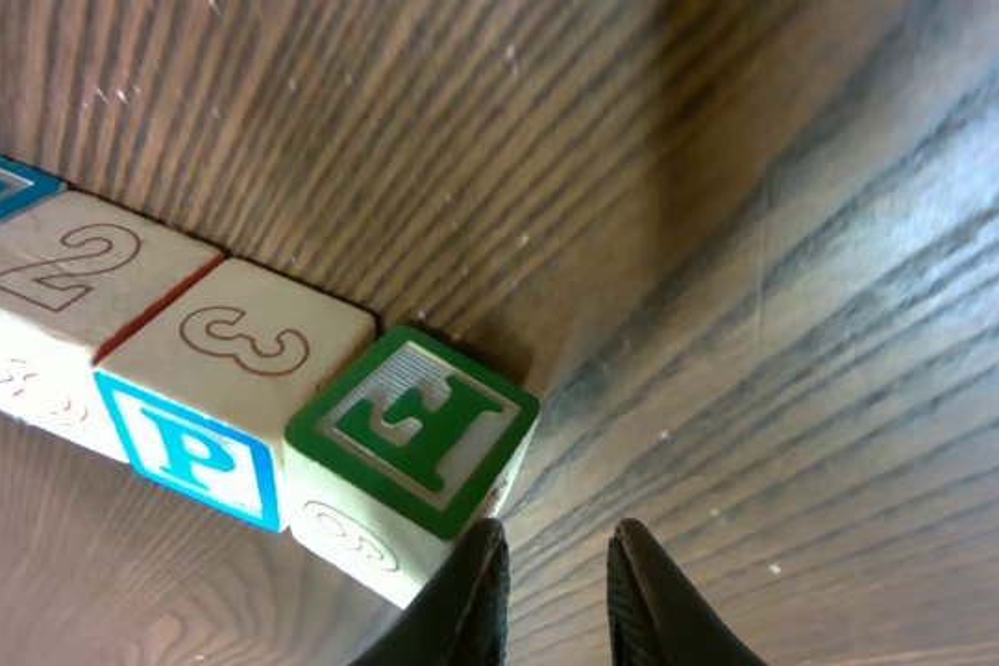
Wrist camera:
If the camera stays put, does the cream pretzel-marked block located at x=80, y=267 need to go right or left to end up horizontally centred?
right
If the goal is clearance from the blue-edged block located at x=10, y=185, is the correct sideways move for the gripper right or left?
right
